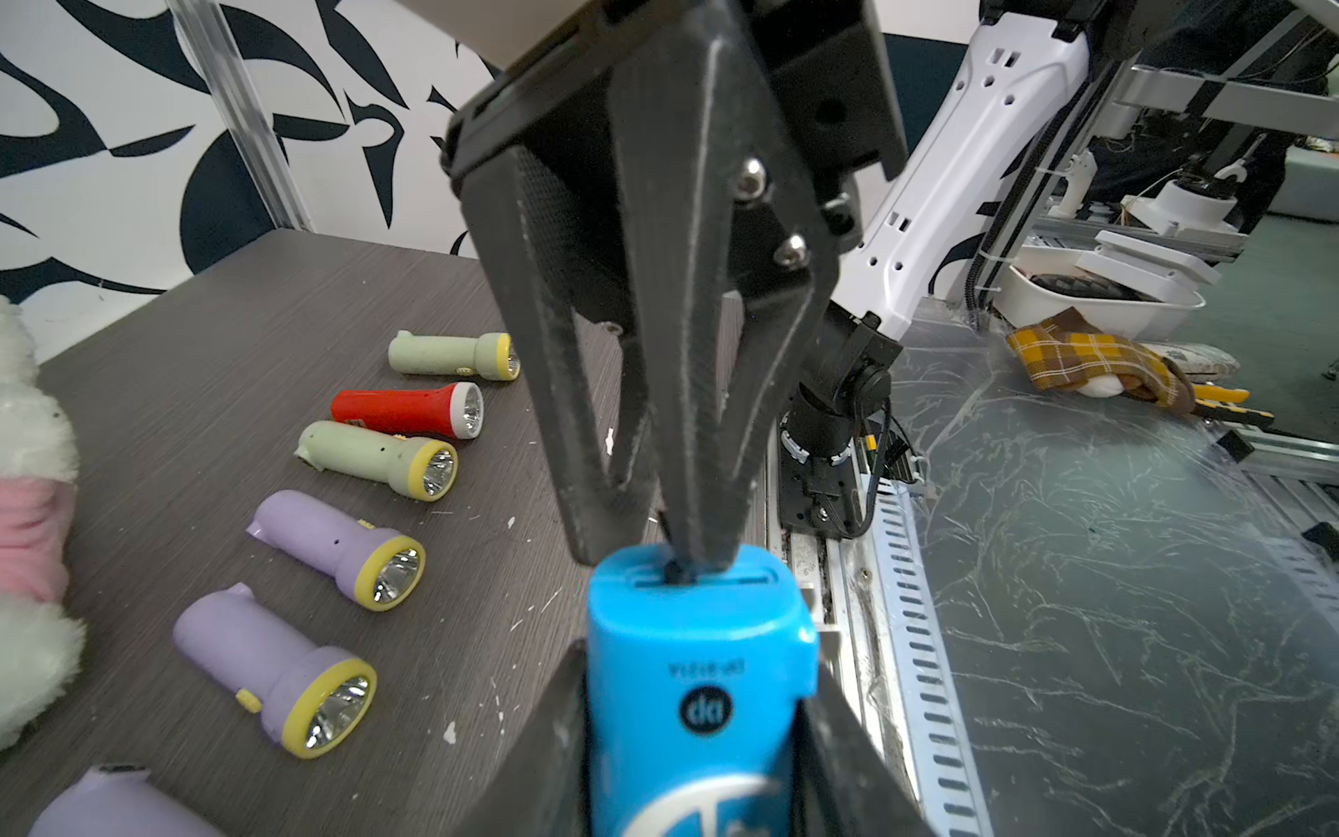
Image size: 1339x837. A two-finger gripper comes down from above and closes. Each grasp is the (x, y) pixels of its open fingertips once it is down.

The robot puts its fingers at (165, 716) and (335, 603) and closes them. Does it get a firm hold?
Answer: Yes

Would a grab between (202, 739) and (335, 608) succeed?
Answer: Yes

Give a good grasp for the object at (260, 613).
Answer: [[226, 725], [326, 625]]

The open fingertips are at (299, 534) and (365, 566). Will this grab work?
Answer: No

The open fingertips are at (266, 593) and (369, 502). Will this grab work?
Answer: Yes

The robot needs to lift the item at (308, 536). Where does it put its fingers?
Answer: [[305, 591], [372, 520]]

